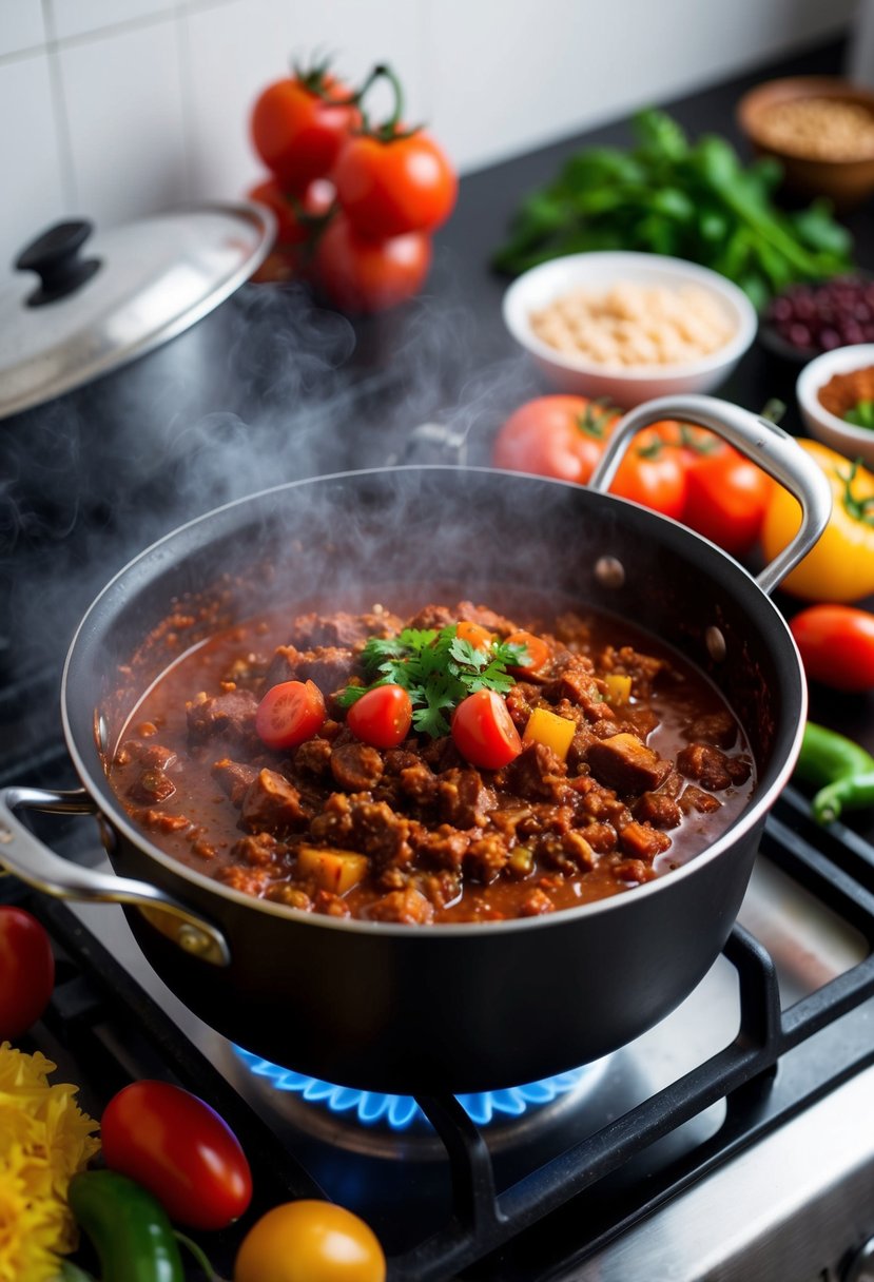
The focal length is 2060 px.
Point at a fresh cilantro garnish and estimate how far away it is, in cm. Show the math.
Location: (438, 672)
Opposite edges: (337, 695), (527, 664)
Size in pixels = sqrt((527 - 337)^2 + (695 - 664)^2) = 193 px
Actual size ≈ 7.0 cm
Distance = focal length * actual size / size in pixels = 2060 * 7.0 / 193 = 74.7 cm
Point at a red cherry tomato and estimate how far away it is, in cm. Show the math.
Location: (177, 1152)
Opposite edges: (113, 1096), (243, 1211)
Size in pixels = sqrt((243 - 113)^2 + (1211 - 1096)^2) = 174 px
Actual size ≈ 5.7 cm
Distance = focal length * actual size / size in pixels = 2060 * 5.7 / 174 = 67.5 cm
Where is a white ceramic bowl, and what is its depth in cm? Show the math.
Location: (604, 278)
Opposite edges: (504, 307), (750, 343)
Size in pixels = sqrt((750 - 504)^2 + (343 - 307)^2) = 249 px
Actual size ≈ 13.3 cm
Distance = focal length * actual size / size in pixels = 2060 * 13.3 / 249 = 110.0 cm
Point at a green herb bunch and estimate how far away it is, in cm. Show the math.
Location: (678, 213)
Opposite edges: (529, 195), (848, 233)
Size in pixels = sqrt((848 - 529)^2 + (233 - 195)^2) = 321 px
Actual size ≈ 18.4 cm
Distance = focal length * actual size / size in pixels = 2060 * 18.4 / 321 = 118.1 cm
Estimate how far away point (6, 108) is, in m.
1.007
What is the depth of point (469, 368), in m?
1.115
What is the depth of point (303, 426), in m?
0.999
